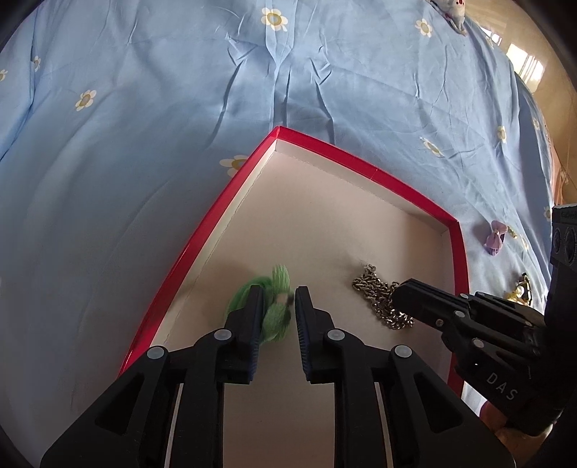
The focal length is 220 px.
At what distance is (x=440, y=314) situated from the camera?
0.316ft

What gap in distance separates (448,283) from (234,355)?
0.644ft

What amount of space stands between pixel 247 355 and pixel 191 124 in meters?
0.25

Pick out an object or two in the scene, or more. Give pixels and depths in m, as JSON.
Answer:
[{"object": "red box", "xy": [364, 171], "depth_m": 0.185}]

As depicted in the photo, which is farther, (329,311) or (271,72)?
(271,72)

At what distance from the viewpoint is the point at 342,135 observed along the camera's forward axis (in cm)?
22.9

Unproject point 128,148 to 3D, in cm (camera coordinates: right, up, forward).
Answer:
(-15.9, 9.4, 18.4)

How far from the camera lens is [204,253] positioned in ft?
0.41

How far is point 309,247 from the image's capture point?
15.5 centimetres

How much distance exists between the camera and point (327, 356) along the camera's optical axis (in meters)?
0.07

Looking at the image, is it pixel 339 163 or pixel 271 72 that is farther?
pixel 271 72

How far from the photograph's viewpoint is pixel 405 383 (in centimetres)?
4.7

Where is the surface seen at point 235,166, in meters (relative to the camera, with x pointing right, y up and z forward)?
(-0.038, 0.062, 0.185)

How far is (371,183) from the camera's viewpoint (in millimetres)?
190

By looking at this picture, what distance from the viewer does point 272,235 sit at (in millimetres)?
153

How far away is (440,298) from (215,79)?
1.136ft

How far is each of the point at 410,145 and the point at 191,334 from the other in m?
0.34

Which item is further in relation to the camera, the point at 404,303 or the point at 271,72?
the point at 271,72
